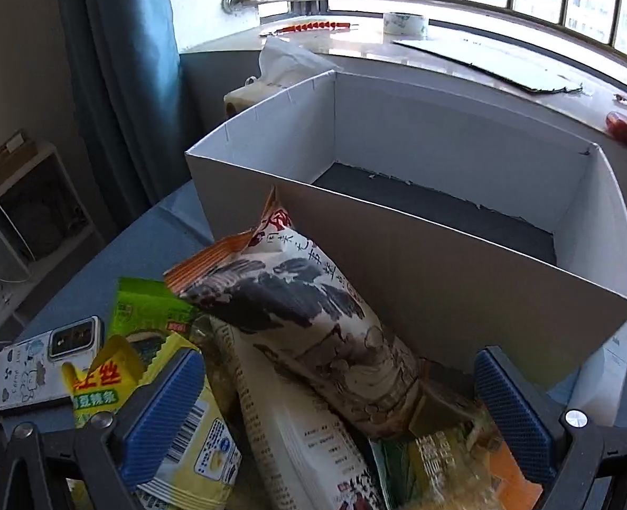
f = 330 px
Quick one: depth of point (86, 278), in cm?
Roughly 29.5 cm.
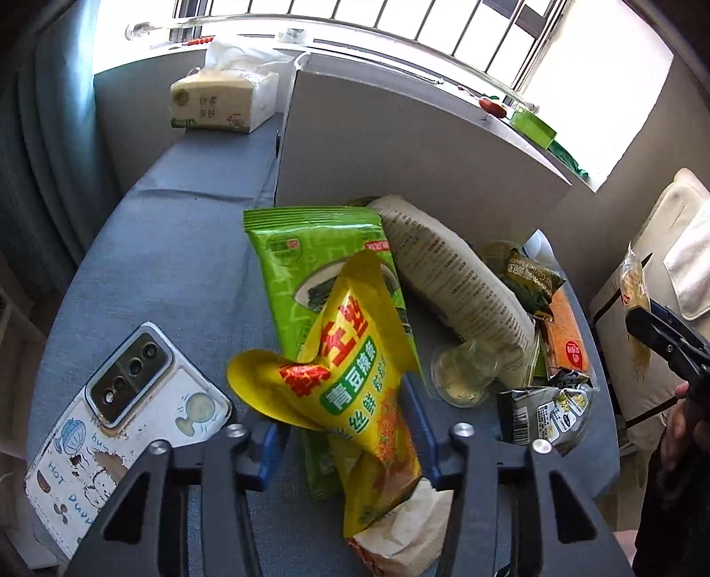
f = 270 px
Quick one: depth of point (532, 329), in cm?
Roughly 16.7 cm.
